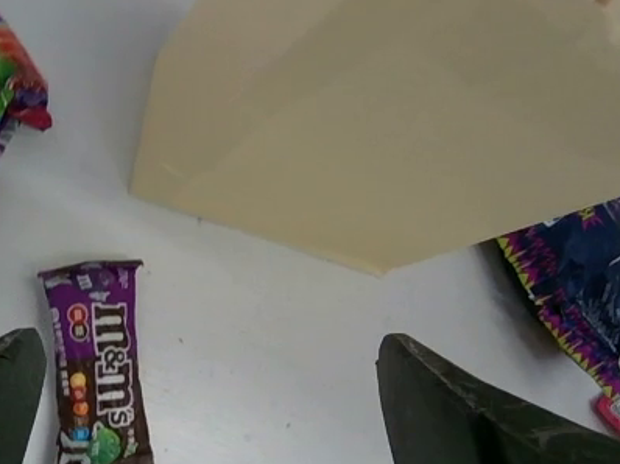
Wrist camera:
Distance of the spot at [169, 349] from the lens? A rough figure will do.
37 centimetres
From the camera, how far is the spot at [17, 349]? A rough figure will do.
12 centimetres
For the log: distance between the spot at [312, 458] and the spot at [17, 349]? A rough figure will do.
32 centimetres
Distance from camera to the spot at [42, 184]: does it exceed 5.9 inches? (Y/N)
Y
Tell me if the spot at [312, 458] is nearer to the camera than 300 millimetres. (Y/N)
N
